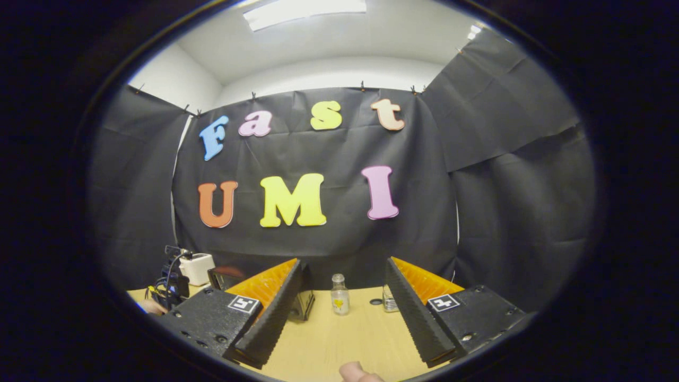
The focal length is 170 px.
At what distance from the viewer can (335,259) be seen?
768mm

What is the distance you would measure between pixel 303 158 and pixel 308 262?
599mm

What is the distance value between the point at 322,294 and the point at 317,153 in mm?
790

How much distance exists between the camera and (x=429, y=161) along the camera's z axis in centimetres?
82.1

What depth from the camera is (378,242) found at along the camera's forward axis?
30.81 inches

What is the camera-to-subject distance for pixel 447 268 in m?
0.72

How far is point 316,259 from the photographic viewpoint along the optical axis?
2.522ft

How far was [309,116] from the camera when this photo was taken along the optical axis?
902mm

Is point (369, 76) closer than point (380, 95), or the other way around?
point (380, 95)

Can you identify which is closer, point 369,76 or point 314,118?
point 314,118

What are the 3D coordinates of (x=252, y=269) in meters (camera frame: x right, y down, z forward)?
(-0.473, 0.452, 0.746)

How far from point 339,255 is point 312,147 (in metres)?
0.64

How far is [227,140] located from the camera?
0.85 m

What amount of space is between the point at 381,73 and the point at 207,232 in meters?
2.02

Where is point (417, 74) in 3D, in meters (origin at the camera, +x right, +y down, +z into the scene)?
(0.781, -1.405, 1.183)

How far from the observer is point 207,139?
833 mm

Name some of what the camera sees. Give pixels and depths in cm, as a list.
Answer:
- oven (223, 276): 42.1 cm

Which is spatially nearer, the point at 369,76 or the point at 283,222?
the point at 283,222
